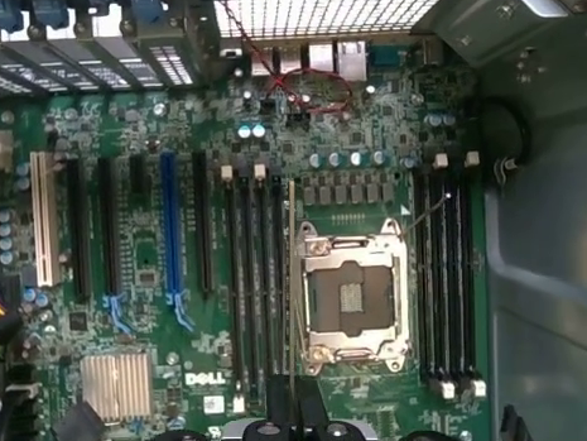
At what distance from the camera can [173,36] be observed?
0.699 feet

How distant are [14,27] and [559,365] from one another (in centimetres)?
31.2

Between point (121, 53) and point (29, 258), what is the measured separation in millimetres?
163

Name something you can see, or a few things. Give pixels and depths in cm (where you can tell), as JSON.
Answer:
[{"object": "ram", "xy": [290, 276]}, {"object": "CPU socket", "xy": [347, 297], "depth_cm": 33.8}]

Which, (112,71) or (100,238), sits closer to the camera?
(112,71)

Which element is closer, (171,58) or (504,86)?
(171,58)

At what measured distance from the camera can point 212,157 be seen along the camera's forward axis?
32.7 centimetres

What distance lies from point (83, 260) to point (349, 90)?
0.21m

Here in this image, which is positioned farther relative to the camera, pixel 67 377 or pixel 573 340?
pixel 67 377

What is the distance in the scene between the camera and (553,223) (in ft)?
0.89

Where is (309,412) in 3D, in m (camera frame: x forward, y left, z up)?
(0.113, -0.003, -0.043)

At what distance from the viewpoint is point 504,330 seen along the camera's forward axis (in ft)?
1.08

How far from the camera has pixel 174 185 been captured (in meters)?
0.32

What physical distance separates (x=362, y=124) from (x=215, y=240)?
0.411 ft

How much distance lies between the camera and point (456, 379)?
0.34m

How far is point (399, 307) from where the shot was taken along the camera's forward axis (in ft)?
1.12

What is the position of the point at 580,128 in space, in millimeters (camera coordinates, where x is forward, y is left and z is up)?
(237, -132, 43)

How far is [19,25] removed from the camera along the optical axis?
0.20 meters
